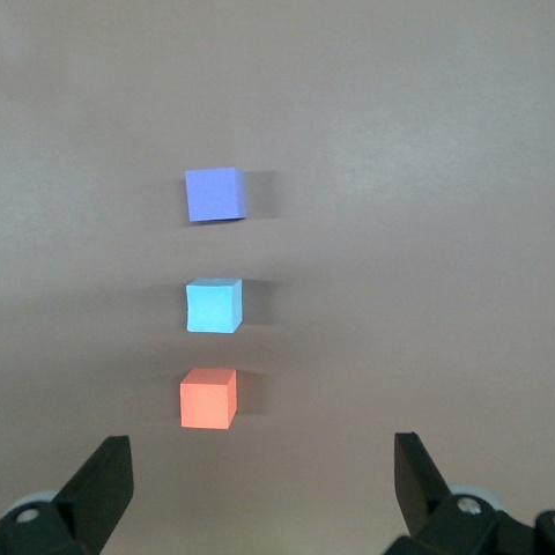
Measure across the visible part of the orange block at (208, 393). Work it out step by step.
Physical span ≈ 7.7 cm
Edges: (208, 369), (208, 428)
Span in the image = 428 - 369 = 59 px
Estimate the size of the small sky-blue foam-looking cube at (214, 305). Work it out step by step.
Physical span ≈ 7.0 cm
Edges: (187, 305), (242, 305)
Span in the image = 242 - 187 = 55 px
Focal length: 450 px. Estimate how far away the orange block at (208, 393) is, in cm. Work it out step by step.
Distance = focal length × physical span / span in the image = 450 × 7.7 / 59 = 58.7 cm
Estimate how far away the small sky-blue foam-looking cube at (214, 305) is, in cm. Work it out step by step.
Distance = focal length × physical span / span in the image = 450 × 7.0 / 55 = 57.3 cm
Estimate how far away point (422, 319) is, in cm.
59.4
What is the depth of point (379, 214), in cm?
57.6
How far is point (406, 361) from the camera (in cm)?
60.5
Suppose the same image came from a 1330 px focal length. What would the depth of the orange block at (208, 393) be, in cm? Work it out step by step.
Distance = focal length × physical span / span in the image = 1330 × 7.7 / 59 = 173.6 cm
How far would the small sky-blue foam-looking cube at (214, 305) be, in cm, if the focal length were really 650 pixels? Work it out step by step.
Distance = focal length × physical span / span in the image = 650 × 7.0 / 55 = 82.7 cm
